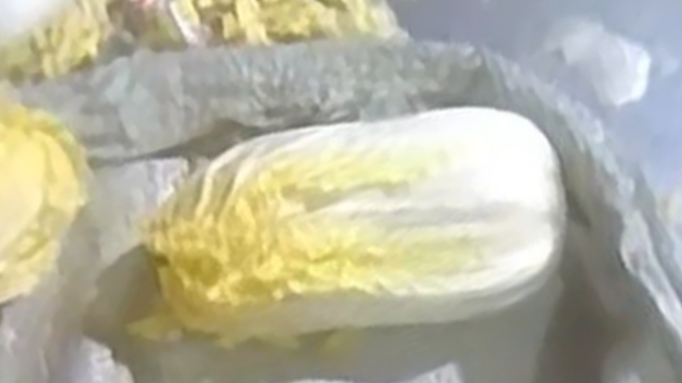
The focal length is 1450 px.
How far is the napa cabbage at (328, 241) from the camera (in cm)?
53.7
